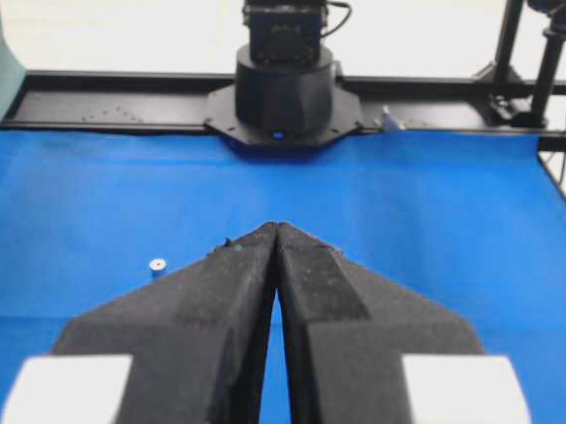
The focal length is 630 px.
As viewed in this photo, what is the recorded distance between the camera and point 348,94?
86.3 cm

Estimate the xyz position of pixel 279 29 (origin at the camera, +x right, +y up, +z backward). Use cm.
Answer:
(-0.4, 21.1, -72.4)

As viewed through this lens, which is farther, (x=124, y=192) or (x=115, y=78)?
(x=115, y=78)

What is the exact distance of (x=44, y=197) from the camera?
666mm

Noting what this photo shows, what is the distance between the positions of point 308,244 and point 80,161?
674mm

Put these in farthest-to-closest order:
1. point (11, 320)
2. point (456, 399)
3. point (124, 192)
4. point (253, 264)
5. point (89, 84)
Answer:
point (89, 84)
point (124, 192)
point (11, 320)
point (253, 264)
point (456, 399)

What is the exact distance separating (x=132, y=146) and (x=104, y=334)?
729mm

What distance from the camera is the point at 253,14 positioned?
2.355 feet

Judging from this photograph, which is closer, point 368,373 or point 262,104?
point 368,373

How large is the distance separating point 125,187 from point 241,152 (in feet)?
0.49

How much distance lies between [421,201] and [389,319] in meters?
0.64

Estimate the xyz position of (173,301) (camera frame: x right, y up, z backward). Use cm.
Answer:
(-1.2, -1.0, -7.0)

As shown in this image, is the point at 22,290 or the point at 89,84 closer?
the point at 22,290

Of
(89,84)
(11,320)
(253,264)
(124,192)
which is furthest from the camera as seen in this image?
(89,84)

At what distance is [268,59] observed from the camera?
0.74m

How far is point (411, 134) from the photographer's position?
2.584ft

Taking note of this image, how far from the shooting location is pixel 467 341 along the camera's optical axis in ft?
0.20

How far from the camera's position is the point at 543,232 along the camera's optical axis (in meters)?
0.66

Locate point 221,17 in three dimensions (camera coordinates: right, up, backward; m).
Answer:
(-0.299, 0.946, -3.045)

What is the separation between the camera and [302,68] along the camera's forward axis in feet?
2.43

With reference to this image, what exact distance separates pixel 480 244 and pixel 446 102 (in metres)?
0.33

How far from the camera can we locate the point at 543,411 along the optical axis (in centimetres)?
47.5

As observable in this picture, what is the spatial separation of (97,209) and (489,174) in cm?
45.2
